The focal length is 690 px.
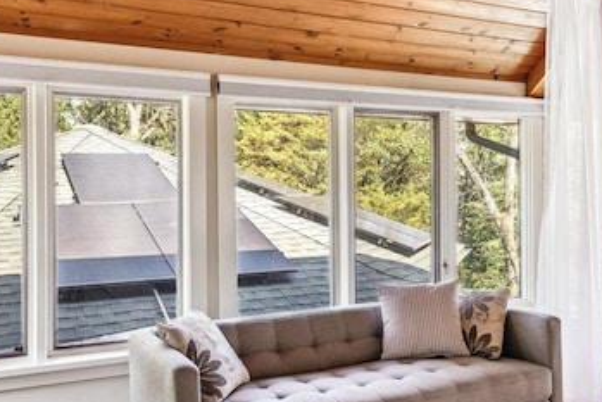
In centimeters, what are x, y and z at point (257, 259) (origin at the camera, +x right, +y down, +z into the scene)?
(-25, 34, 402)

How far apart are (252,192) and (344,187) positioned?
0.61m

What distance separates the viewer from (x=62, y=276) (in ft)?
11.5

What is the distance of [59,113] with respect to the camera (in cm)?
351

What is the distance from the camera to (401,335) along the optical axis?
350cm

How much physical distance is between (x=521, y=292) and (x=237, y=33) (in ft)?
9.16

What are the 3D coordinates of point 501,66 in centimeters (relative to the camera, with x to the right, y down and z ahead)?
(138, -92, 471)

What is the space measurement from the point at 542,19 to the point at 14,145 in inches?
125

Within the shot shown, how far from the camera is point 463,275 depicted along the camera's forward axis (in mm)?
4793

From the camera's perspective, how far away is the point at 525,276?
497 cm

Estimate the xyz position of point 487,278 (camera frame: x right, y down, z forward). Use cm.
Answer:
(133, 56, 490)

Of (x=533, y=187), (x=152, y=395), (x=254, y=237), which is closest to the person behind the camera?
(x=152, y=395)

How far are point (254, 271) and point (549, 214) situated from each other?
168cm

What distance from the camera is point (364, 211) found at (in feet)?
14.3

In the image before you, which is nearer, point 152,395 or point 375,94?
point 152,395

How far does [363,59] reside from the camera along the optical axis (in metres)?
4.21

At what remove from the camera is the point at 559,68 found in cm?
368

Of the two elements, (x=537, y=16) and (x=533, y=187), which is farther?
(x=533, y=187)

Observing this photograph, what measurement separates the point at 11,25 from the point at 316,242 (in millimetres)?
2057

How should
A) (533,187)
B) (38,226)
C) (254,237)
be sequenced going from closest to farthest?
(38,226) < (254,237) < (533,187)

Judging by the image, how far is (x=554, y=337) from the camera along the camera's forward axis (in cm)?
338

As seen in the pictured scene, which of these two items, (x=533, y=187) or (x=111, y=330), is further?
(x=533, y=187)

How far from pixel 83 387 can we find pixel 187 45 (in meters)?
1.84
